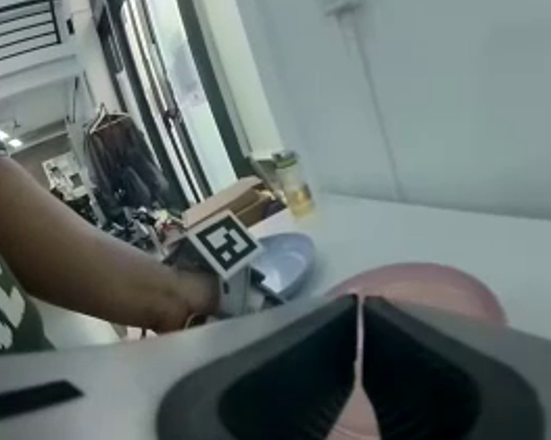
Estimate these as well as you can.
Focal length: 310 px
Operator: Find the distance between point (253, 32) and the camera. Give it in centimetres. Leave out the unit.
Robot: 81.3
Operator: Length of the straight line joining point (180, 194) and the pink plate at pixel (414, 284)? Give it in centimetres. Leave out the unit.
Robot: 313.4
